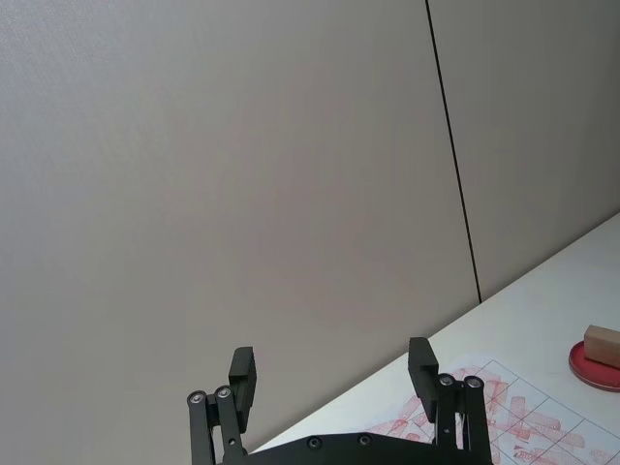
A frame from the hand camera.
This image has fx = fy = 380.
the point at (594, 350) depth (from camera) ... 0.348 m
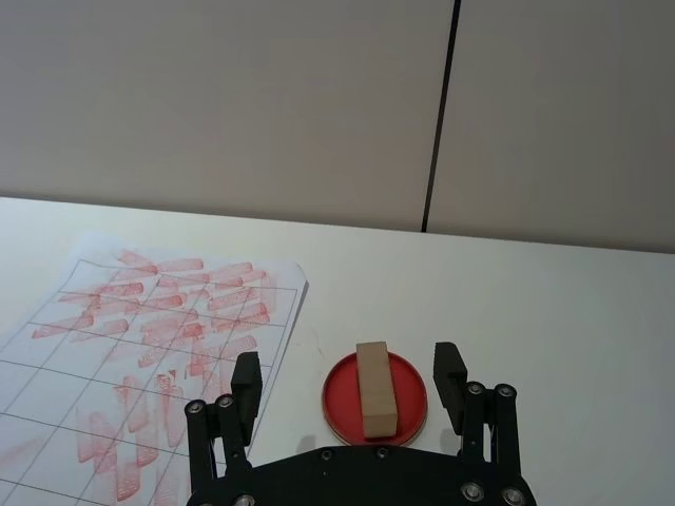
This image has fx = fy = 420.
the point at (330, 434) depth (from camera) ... 0.246 m
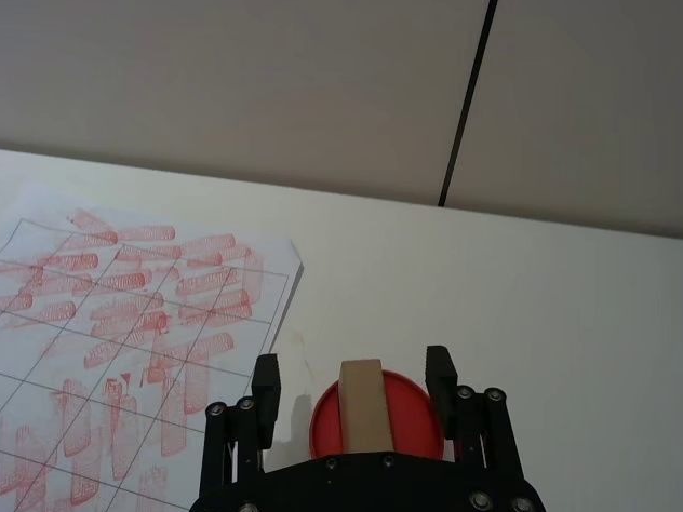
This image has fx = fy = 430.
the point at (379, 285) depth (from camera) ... 0.263 m
